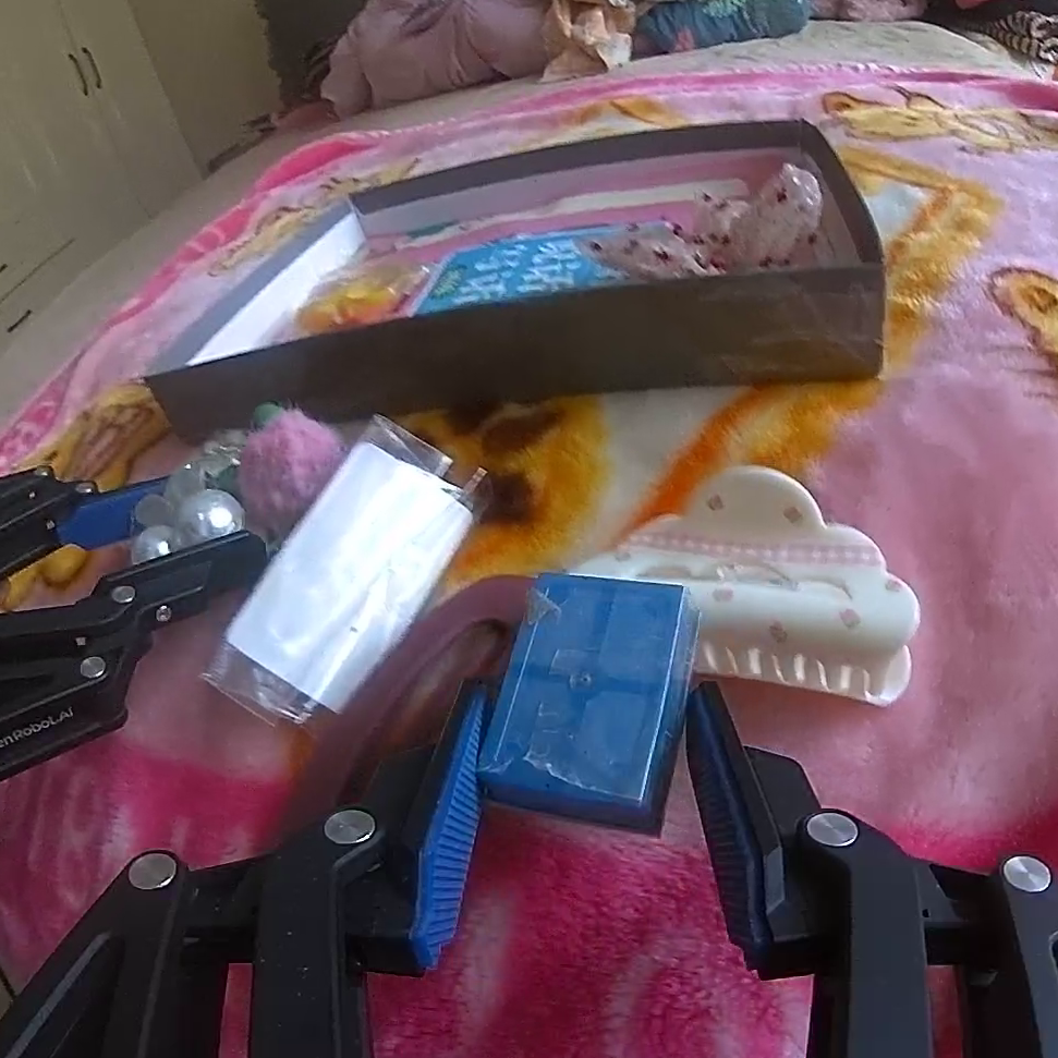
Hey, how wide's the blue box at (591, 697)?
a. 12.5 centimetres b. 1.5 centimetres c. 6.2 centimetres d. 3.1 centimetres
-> d.
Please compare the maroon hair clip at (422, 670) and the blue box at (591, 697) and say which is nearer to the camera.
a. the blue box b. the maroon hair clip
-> a.
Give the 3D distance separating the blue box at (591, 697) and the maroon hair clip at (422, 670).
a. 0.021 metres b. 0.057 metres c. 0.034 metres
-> b.
